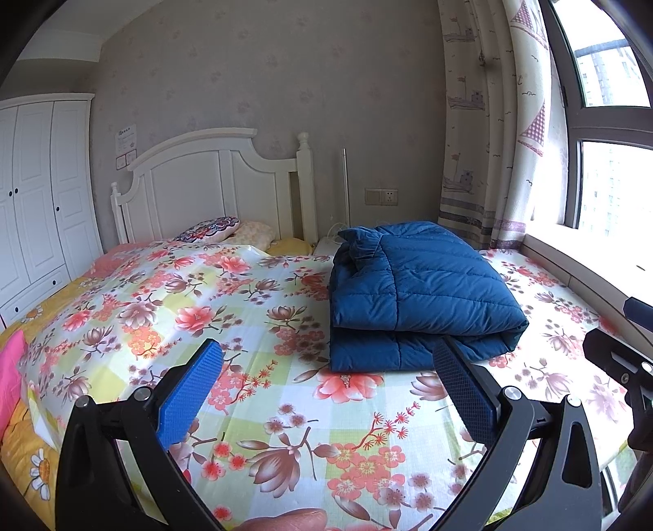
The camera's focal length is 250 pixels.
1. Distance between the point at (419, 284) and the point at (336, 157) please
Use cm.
108.7 centimetres
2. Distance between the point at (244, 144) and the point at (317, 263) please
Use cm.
94.6 centimetres
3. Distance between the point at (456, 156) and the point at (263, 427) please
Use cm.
109.4 centimetres
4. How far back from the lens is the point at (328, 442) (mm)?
199 millimetres
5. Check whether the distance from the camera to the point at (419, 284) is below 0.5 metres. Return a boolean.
True
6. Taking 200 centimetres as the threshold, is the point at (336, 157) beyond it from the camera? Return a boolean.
False
